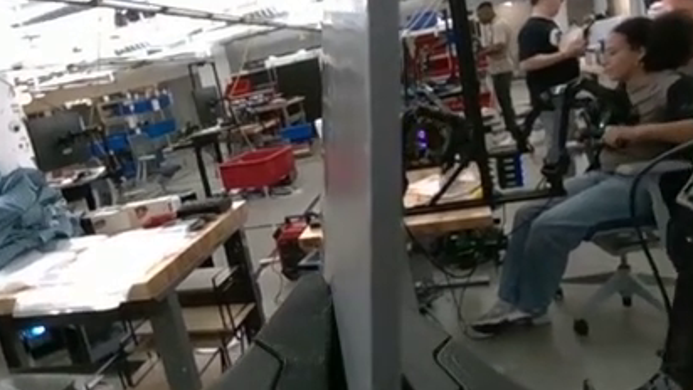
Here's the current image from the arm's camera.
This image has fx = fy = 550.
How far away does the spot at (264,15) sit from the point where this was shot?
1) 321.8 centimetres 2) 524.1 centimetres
2
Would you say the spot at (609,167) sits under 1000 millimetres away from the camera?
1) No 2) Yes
1
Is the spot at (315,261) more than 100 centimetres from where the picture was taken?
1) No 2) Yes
2
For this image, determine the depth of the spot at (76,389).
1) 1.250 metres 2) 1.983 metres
2
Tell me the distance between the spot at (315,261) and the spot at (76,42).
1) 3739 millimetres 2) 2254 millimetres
1
